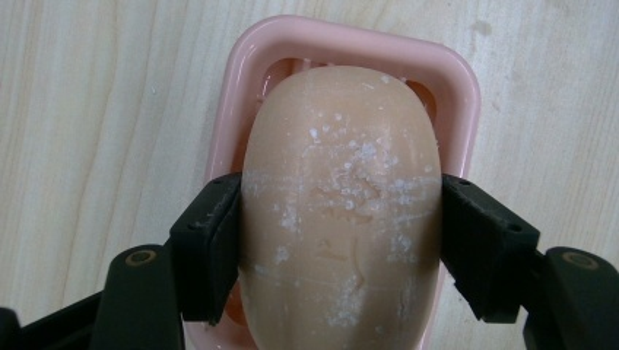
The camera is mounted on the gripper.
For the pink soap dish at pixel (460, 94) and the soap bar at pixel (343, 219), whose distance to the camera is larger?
the pink soap dish

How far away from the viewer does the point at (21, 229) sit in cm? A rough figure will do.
14 cm

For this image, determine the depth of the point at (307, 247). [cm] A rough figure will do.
7 cm

